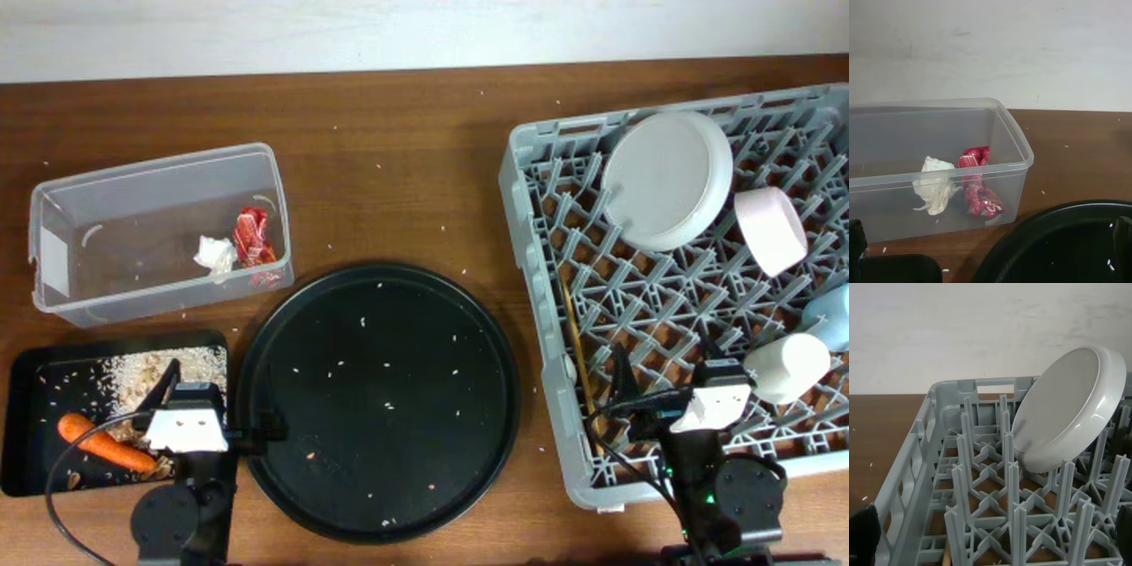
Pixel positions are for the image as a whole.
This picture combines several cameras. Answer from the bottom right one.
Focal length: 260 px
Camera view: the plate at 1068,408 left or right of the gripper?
Right.

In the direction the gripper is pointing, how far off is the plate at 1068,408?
Approximately 19.0 cm.

